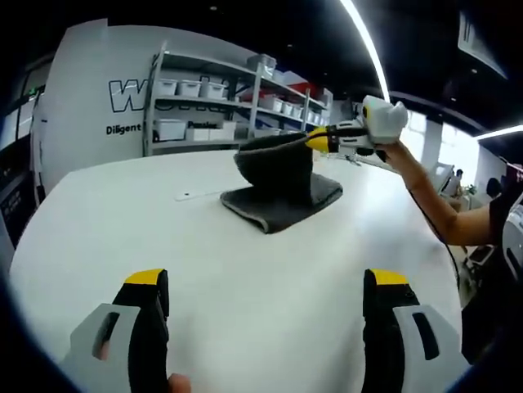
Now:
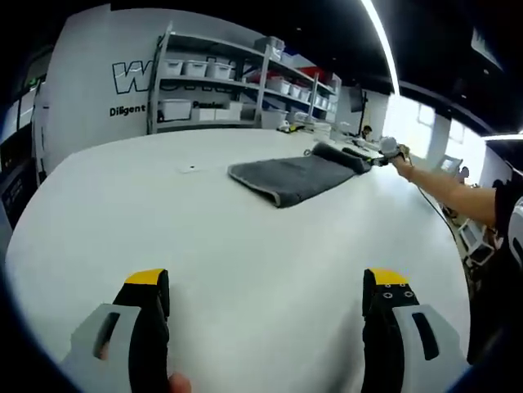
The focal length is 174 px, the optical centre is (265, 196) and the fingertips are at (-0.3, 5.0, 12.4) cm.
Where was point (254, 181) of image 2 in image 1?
[245, 208]
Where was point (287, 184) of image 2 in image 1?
[275, 211]
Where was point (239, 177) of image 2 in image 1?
[231, 204]
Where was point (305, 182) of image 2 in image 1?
[292, 209]
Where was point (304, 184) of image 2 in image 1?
[291, 210]
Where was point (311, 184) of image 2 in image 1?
[298, 210]
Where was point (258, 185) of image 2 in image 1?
[248, 213]
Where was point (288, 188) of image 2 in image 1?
[275, 215]
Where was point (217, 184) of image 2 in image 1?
[210, 211]
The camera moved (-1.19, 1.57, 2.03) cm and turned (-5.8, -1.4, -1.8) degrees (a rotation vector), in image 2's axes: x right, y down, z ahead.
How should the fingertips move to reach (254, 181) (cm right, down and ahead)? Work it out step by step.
Match in image 1: (245, 208)
Lens distortion: small
Corrected for the turn = (245, 208) rotated by (5.8, 1.4, 1.8) degrees = (249, 190)
Shift in y = 190 − 181 = 9 px, too small to triangulate
Estimated depth ≈ 31.0 cm
Right of the camera = (x − centre x) × depth / focal length = (254 − 265) × 31.0 / 174 = -2.0 cm
Down from the camera = (y − centre y) × depth / focal length = (181 − 196) × 31.0 / 174 = -2.7 cm
From the fingertips = (right, down, depth) − fingertips = (-2.0, -2.7, 31.0) − (-0.3, 5.0, 12.4) = (-1.7, -7.7, 18.6) cm
Between the fingers? no
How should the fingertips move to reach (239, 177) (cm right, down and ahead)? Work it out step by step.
Match in image 1: (231, 204)
Lens distortion: small
Corrected for the turn = (231, 204) rotated by (5.8, 1.4, 1.8) degrees = (235, 185)
Shift in y = 185 − 177 = 8 px, too small to triangulate
Estimated depth ≈ 31.9 cm
Right of the camera = (x − centre x) × depth / focal length = (239 − 265) × 31.9 / 174 = -4.8 cm
Down from the camera = (y − centre y) × depth / focal length = (177 − 196) × 31.9 / 174 = -3.5 cm
From the fingertips = (right, down, depth) − fingertips = (-4.8, -3.5, 31.9) − (-0.3, 5.0, 12.4) = (-4.5, -8.5, 19.5) cm
Between the fingers? no
